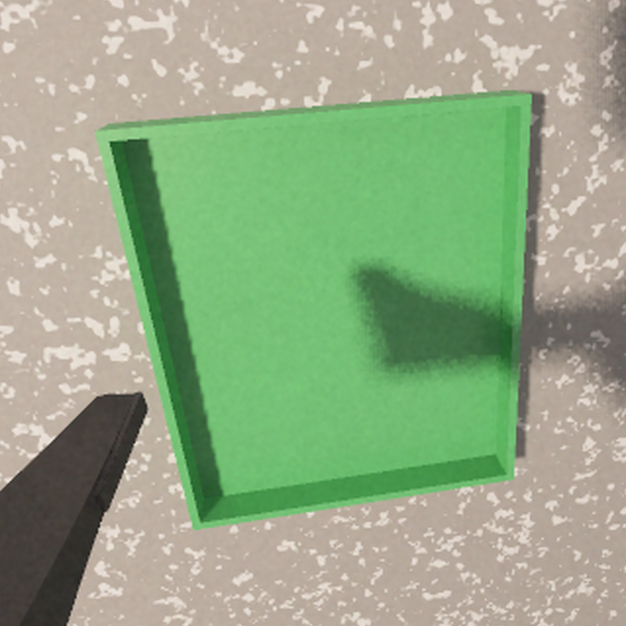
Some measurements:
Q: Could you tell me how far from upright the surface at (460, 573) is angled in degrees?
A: About 90 degrees
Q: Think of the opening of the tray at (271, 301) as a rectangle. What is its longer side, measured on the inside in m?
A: About 0.137 meters
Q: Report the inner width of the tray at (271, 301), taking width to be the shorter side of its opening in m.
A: About 0.116 meters
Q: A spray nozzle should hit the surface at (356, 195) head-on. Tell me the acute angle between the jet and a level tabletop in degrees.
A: About 90 degrees
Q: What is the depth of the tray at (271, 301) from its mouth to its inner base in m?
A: About 0.012 meters
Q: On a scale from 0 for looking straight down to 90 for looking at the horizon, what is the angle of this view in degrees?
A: About 26 degrees
